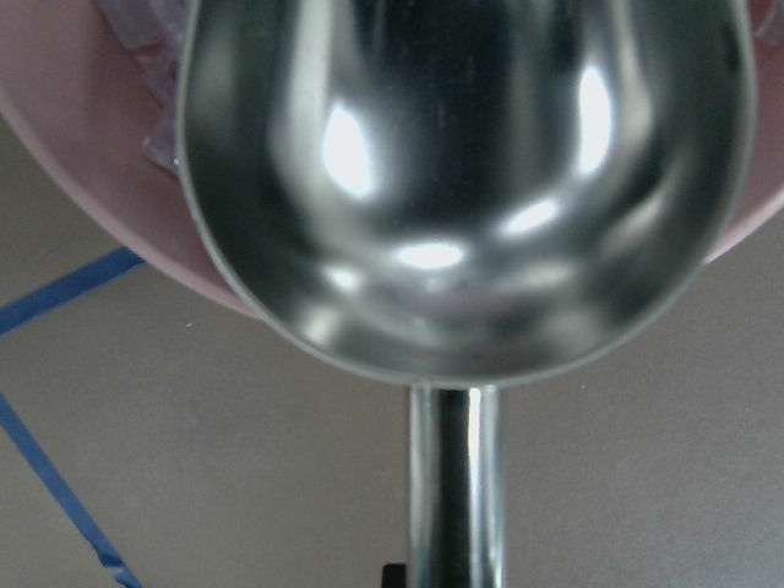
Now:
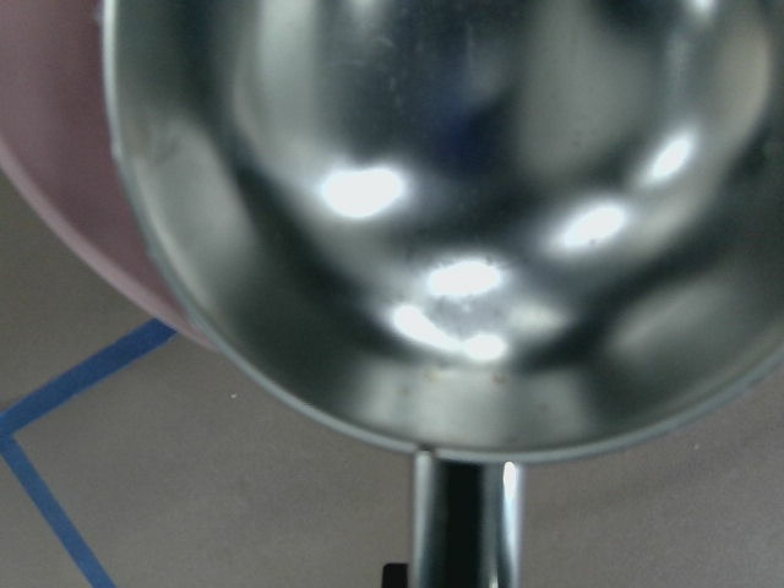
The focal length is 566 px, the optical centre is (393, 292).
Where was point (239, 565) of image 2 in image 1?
[187, 473]
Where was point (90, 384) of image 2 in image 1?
[50, 307]
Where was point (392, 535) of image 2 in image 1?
[325, 451]
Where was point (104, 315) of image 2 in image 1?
[66, 244]
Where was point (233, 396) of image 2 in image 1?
[188, 325]
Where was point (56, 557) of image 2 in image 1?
[14, 463]
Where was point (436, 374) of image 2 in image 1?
moved
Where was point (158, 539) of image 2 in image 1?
[113, 449]
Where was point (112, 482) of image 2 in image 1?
[70, 397]
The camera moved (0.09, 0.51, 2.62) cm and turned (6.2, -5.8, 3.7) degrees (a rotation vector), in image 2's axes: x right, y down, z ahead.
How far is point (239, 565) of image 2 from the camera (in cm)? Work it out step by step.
Match in image 1: (187, 473)
Lens distortion: small
Corrected for the turn = (187, 473) rotated by (-6.2, 5.8, -3.7) degrees = (257, 548)
Parallax in x = 257 - 239 = 18 px
Pixels from centre = 257 - 393 = -136 px
Depth = (focal length * move right - pixels from centre * move ahead) / parallax = (566 * 0.09 - (-136) * 2.62) / 18 = (50.94 - (-356.32)) / 18 = 407.26 / 18 = 22.6 cm
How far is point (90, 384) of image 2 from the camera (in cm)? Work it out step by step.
Match in image 1: (50, 307)
Lens distortion: small
Corrected for the turn = (50, 307) rotated by (-6.2, 5.8, -3.7) degrees = (124, 386)
Parallax in x = 124 - 90 = 34 px
Pixels from centre = 124 - 393 = -269 px
Depth = (focal length * move right - pixels from centre * move ahead) / parallax = (566 * 0.09 - (-269) * 2.62) / 34 = (50.94 - (-704.78)) / 34 = 755.72 / 34 = 22.2 cm
